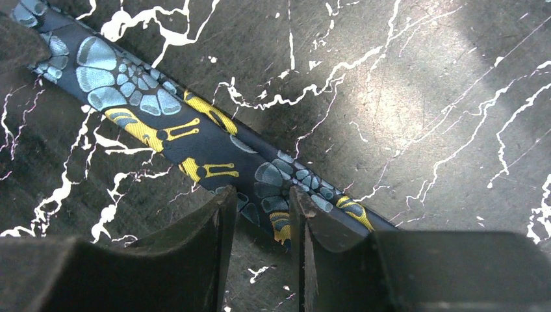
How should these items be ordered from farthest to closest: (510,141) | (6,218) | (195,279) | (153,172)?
(6,218) > (153,172) > (510,141) > (195,279)

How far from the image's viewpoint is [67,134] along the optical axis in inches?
6.69

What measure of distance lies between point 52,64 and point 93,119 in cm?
3.5

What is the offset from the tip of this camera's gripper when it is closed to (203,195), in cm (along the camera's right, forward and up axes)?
(-3.5, 1.5, -0.4)

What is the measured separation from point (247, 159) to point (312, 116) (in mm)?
40

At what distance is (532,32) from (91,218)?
0.257 meters

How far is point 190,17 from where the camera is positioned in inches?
5.66

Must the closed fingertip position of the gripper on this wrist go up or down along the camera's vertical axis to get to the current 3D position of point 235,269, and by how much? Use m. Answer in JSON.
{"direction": "down", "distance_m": 0.050}

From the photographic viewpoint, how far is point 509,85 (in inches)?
5.05

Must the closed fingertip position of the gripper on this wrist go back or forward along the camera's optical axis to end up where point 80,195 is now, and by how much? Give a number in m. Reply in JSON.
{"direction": "forward", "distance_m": 0.028}

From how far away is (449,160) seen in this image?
13.9 centimetres

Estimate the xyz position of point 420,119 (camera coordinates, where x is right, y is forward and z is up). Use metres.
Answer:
(0.071, 0.137, 0.019)

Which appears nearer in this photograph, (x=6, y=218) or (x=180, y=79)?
(x=180, y=79)

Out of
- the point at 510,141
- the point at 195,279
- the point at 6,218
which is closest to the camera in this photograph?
the point at 195,279

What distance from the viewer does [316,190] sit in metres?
0.148

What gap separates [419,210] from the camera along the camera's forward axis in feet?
0.481

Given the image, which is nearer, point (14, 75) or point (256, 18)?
point (256, 18)

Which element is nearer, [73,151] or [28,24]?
[28,24]

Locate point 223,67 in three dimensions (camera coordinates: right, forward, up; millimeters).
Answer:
(-27, 147, 48)

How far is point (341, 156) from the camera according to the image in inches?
5.79

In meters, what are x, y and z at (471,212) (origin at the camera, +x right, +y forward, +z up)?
(0.100, 0.143, -0.027)

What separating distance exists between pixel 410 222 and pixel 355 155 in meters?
0.047

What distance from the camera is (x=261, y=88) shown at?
14.6 cm

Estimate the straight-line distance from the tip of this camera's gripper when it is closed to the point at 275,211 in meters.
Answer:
0.013

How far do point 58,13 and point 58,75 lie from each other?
0.032 meters

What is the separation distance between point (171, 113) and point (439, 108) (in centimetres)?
13.3

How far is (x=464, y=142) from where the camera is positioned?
0.136 meters
